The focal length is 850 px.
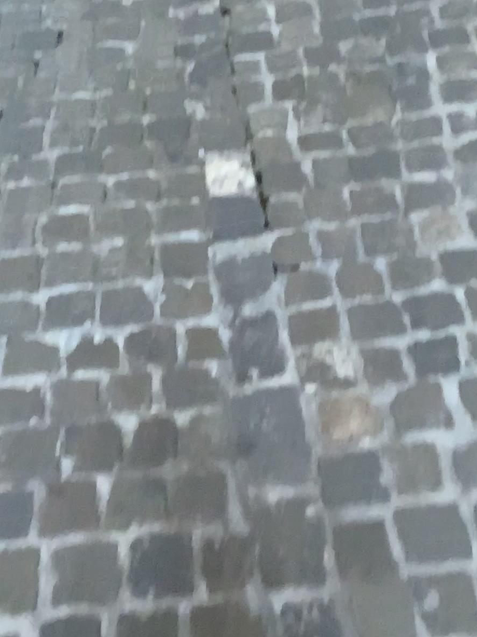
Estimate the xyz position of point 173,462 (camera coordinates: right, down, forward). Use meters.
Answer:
(-0.10, 0.23, 1.37)

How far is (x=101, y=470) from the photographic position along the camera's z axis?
1.36 m

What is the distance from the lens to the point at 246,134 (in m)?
1.92

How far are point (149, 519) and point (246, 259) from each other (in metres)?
0.57

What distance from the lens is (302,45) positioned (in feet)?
7.01

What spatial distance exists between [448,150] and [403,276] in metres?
0.39

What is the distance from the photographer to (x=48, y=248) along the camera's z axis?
1711 millimetres

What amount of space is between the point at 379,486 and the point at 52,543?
19.9 inches

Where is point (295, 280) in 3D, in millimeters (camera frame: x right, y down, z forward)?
(107, -72, 1609)

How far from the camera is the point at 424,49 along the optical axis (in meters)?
2.07

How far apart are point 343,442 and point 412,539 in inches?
7.7

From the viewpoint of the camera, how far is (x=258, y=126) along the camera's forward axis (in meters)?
1.94

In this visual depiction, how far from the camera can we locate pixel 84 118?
200 cm

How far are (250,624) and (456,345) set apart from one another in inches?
23.5

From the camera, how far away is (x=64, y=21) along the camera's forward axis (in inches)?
90.7

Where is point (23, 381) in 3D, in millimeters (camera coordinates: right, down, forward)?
(-373, 110, 1486)

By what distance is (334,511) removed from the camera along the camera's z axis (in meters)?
1.29
